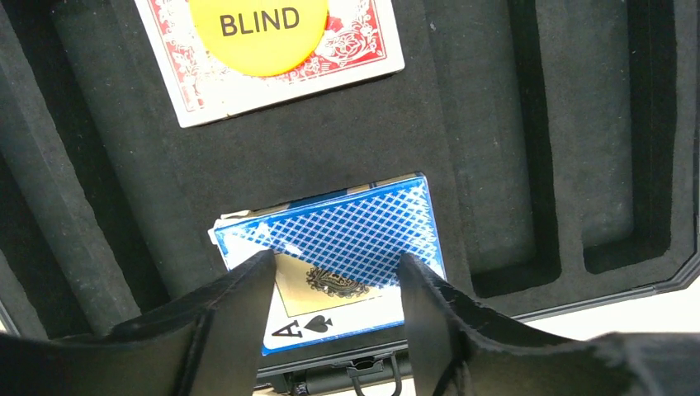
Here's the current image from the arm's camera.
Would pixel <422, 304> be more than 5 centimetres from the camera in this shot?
yep
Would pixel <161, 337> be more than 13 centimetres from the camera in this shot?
nope
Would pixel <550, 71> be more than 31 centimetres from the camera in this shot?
nope
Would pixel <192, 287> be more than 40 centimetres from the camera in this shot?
nope
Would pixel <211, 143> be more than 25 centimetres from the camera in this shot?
nope
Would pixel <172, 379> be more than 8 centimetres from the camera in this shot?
nope
